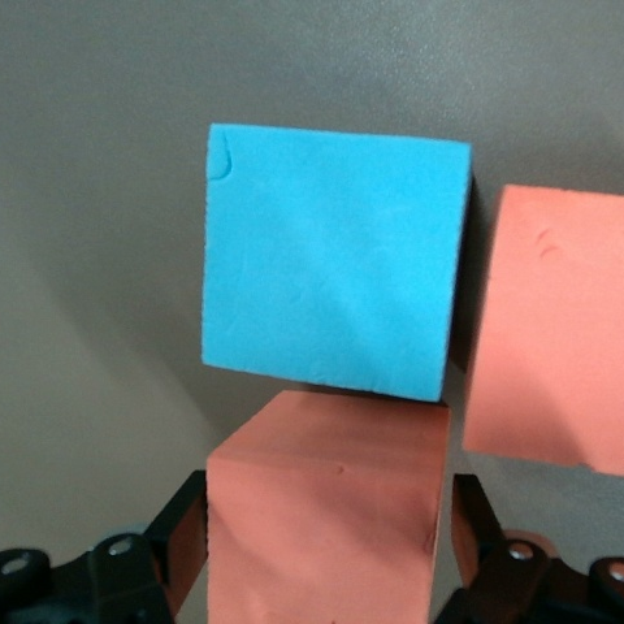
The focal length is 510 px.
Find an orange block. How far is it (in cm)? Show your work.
Pixel: (326, 507)
Edge pixels: (208, 507), (440, 507)
Size in the image = 440 - 208 = 232 px
Actual size ≈ 6.1 cm
Depth = focal length · actual size / size in the image = 510 · 6.1 / 232 = 13.4 cm
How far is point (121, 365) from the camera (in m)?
0.20
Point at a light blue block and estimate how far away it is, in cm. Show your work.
Pixel: (334, 260)
Edge pixels: (205, 247), (456, 272)
Size in the image = √((456 - 205)² + (272 - 247)²) = 252 px
Actual size ≈ 6.0 cm
Depth = focal length · actual size / size in the image = 510 · 6.0 / 252 = 12.1 cm
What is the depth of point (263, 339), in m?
0.12
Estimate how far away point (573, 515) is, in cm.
17.6
